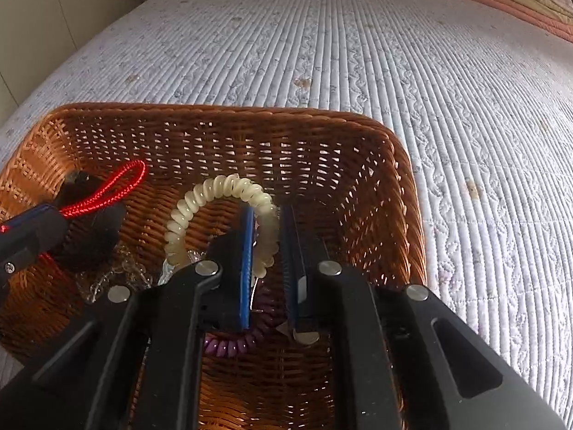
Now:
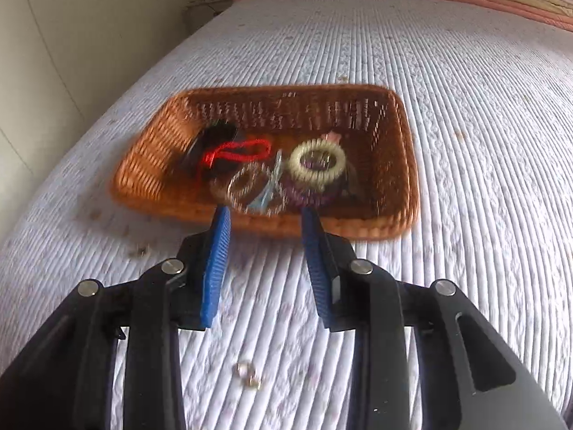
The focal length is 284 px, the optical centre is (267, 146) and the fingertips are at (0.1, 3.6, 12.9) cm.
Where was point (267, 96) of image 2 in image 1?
[168, 123]
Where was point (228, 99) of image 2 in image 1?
[112, 127]
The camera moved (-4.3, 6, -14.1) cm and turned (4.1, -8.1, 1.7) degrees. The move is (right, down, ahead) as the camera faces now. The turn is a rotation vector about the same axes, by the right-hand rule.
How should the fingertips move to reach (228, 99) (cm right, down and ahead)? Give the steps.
In image 1: (112, 127)
Lens distortion: too large to triangulate
Depth by eye ≈ 35.4 cm
Right of the camera = (x - centre x) · depth / focal length = (228 - 267) · 35.4 / 284 = -4.9 cm
Down from the camera = (y - centre y) · depth / focal length = (99 - 146) · 35.4 / 284 = -5.9 cm
From the fingertips = (right, down, depth) - fingertips = (-4.9, -5.9, 35.4) - (0.1, 3.6, 12.9) = (-5.0, -9.5, 22.5) cm
If I closed now, would that point be between the fingertips? no
